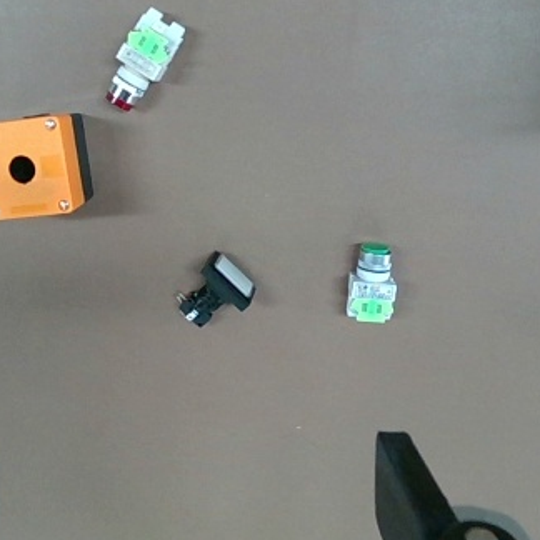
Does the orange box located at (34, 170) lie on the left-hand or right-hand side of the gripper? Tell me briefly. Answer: My answer: left.
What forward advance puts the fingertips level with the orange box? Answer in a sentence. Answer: I'd say 347 mm.
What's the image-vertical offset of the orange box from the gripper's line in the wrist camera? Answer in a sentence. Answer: Offset is 58 mm up.
